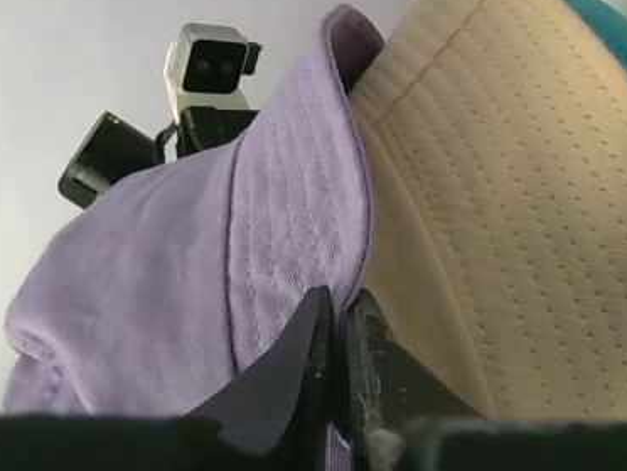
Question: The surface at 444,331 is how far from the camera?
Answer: 0.147 m

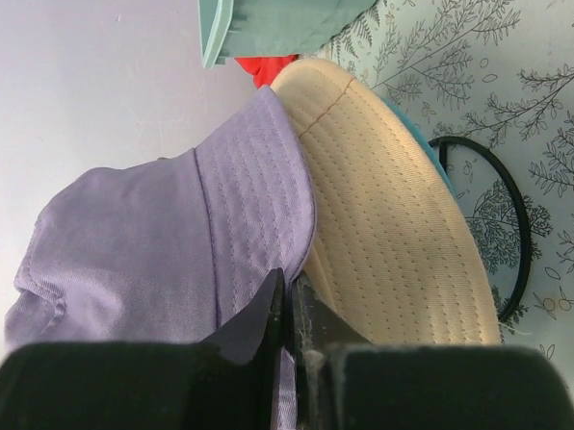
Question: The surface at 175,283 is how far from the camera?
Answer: 0.158 m

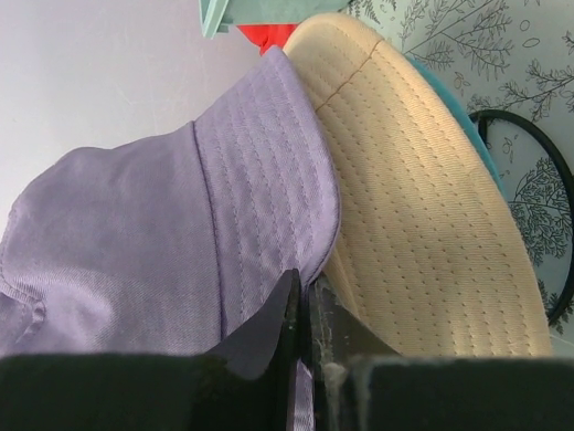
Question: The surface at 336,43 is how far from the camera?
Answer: 0.170 m

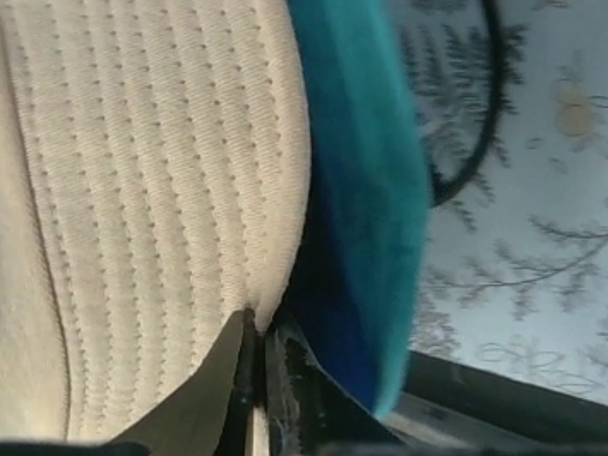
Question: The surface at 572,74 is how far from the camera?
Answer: 0.226 m

